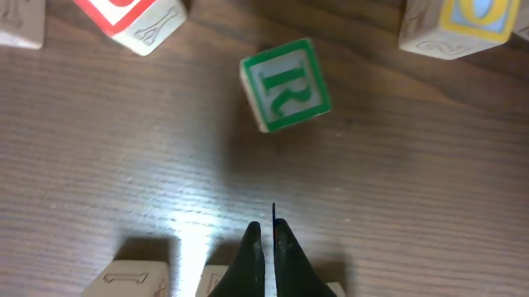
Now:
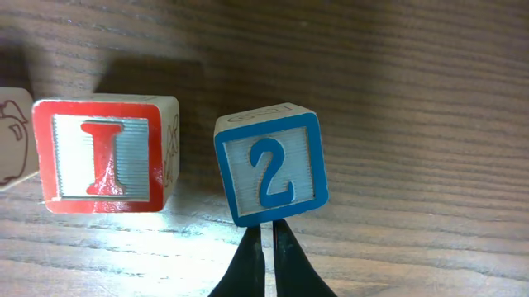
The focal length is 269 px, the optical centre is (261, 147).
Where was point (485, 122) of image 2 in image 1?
[493, 285]
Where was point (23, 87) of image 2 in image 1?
[164, 260]
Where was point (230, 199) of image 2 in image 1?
moved
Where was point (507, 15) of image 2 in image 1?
[499, 209]
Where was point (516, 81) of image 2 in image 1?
[515, 255]
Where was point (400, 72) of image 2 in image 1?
[418, 249]
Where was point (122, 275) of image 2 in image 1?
out of view
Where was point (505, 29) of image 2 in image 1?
[500, 219]
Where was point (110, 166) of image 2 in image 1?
out of view
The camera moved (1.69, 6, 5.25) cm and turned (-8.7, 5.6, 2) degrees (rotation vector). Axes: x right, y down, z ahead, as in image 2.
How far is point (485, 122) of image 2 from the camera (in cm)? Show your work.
Same point in image 1: (493, 285)
Lens distortion: small
Without the rotation = (493, 285) rotated by (8.7, -5.6, -2) degrees = (443, 223)
Parallax in y = 223 - 122 = 101 px
Pixels from centre = 223 - 147 = 76 px
Depth = (focal length * move down - pixels from centre * move ahead) / parallax = (269 * 6 - 76 * 5.25) / 101 = (1614 - 399) / 101 = 1215 / 101 = 12.0 cm
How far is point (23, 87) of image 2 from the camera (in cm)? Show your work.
Same point in image 1: (164, 260)
Lens distortion: small
Without the rotation = (164, 260) rotated by (8.7, -5.6, -2) degrees = (142, 222)
Parallax in y = 222 - 87 = 135 px
Pixels from centre = 222 - 147 = 75 px
Depth = (focal length * move down - pixels from centre * move ahead) / parallax = (269 * 6 - 75 * 5.25) / 135 = (1614 - 393.75) / 135 = 1220.25 / 135 = 9.0 cm
